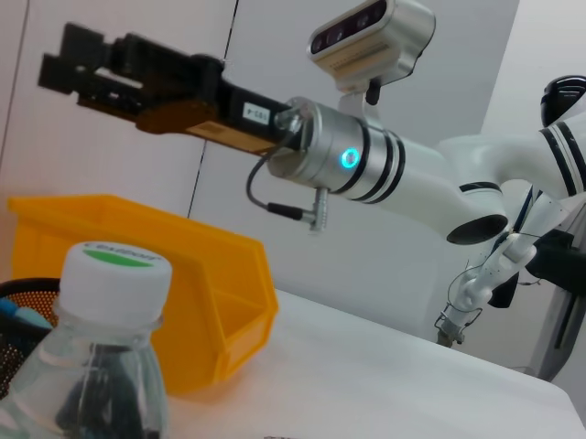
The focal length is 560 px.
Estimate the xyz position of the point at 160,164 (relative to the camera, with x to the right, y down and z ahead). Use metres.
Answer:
(-0.178, -0.082, 0.789)

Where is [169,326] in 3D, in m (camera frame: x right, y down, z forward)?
(-0.093, 0.083, 0.443)

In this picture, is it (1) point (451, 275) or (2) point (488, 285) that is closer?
(2) point (488, 285)

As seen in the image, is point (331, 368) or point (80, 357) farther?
point (331, 368)

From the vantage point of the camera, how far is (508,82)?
2279 millimetres

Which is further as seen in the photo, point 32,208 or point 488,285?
point 488,285

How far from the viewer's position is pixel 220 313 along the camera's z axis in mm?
554

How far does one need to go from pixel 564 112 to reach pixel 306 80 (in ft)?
4.573

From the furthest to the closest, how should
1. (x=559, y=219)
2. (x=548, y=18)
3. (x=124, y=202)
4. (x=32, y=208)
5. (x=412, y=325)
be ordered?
(x=548, y=18), (x=559, y=219), (x=412, y=325), (x=124, y=202), (x=32, y=208)

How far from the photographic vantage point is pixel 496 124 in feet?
7.556

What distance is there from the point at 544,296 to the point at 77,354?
2.388 meters

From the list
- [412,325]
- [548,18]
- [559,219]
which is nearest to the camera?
[412,325]

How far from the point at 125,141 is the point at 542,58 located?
6.691 feet

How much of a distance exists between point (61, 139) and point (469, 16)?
56.3 cm

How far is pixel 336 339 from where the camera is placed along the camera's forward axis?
69.8 cm

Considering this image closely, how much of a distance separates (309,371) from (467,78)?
47.5cm

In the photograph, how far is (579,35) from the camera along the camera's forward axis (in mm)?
2196

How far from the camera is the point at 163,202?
828mm

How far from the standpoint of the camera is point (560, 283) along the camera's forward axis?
187.9 centimetres

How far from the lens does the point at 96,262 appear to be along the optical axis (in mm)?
163

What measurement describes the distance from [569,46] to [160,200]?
201.2cm

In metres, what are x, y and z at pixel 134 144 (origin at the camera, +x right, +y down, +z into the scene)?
(-0.194, -0.099, 0.712)

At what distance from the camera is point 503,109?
7.522ft
